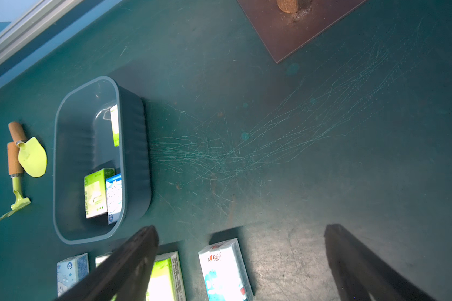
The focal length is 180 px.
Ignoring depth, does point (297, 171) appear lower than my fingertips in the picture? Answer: no
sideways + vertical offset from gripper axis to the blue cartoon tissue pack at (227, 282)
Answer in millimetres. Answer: left 13 millimetres and down 174 millimetres
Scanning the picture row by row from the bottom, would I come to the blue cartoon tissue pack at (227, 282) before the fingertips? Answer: yes
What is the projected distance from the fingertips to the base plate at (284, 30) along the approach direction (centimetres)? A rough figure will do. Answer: 26 centimetres
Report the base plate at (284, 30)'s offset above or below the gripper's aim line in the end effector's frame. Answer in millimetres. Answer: up 100 millimetres
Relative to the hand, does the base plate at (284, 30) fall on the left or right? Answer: right
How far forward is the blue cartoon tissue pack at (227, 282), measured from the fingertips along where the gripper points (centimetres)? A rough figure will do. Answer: 7 centimetres
